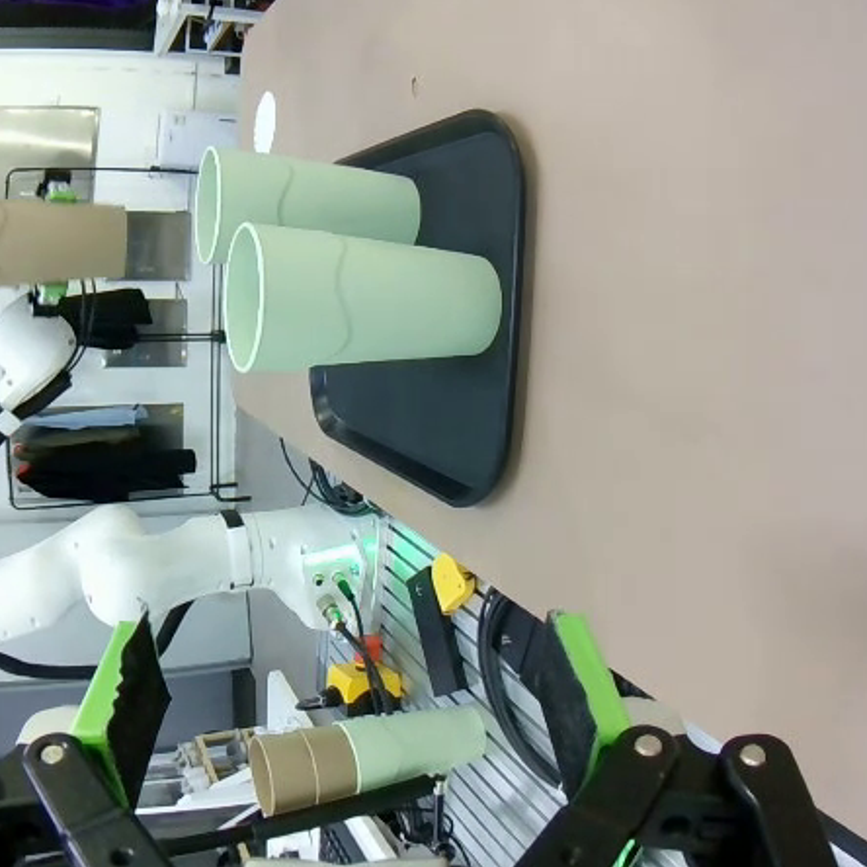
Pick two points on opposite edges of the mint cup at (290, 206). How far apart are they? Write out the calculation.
True size ≈ 17.2 cm
Edge pixels: (194, 206), (418, 206)
Size in pixels = 418 - 194 = 224 px
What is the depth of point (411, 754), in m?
0.681
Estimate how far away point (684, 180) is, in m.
0.289
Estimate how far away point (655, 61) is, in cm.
29.2
